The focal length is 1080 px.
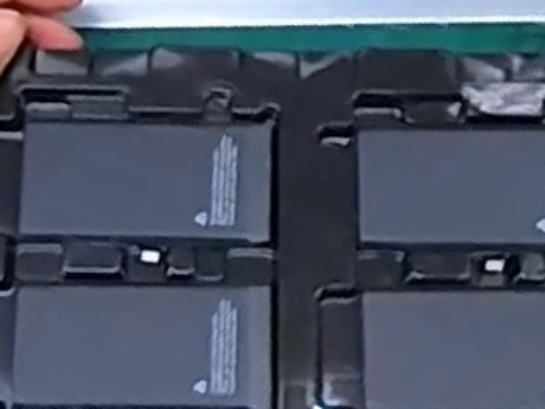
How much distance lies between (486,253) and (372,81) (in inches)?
2.91

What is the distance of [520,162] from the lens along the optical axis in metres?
0.389

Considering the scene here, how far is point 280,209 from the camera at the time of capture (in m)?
0.378

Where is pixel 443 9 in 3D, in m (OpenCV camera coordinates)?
(0.067, -0.076, 0.439)

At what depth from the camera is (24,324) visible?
1.217 feet

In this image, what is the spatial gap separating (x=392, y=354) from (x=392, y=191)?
0.058 meters

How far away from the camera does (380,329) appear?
373 millimetres

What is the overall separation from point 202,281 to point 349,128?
0.249 ft

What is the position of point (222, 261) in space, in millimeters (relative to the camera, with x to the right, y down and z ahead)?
(-17, 20, 376)

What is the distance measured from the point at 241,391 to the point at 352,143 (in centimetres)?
9.7

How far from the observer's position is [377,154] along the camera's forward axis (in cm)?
38.9

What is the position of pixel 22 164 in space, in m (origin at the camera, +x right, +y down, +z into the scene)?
(-0.089, -0.014, 0.383)

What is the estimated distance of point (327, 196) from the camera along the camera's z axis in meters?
0.383

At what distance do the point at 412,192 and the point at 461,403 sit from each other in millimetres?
75

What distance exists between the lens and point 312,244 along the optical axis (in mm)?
377

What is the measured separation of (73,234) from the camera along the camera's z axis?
0.377m

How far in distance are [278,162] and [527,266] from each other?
94 millimetres

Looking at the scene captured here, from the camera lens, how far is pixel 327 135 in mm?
389
